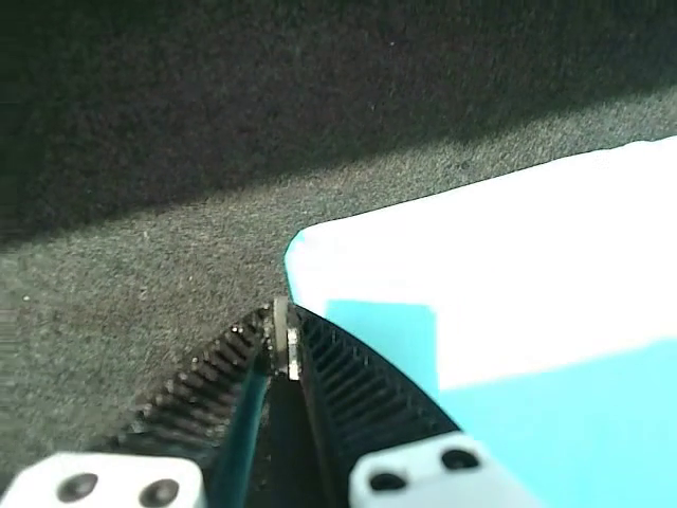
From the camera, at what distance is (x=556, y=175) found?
17.0cm

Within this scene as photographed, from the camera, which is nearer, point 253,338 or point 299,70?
point 253,338

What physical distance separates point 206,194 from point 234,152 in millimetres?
18

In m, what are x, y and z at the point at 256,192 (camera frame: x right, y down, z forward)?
(-0.025, -0.020, 0.171)

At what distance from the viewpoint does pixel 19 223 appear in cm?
17.1

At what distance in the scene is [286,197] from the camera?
17.1 centimetres

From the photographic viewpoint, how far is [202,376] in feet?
0.331

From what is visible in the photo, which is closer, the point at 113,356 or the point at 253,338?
the point at 253,338

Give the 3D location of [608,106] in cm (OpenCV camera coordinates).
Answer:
(9.8, -4.9, 16.8)

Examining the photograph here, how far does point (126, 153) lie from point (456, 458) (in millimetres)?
145

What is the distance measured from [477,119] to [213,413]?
13.1 centimetres

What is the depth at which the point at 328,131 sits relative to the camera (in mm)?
168

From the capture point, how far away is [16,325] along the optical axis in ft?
0.577

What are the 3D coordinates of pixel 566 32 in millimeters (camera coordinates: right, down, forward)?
(81, -73, 164)

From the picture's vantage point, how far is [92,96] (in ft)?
0.545

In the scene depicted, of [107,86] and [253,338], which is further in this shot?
[107,86]

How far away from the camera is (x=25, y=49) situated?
16.4 cm

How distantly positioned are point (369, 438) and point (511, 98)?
0.132 metres

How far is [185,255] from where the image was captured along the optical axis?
0.173 metres

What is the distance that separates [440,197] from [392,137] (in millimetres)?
27

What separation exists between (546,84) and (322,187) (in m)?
0.085
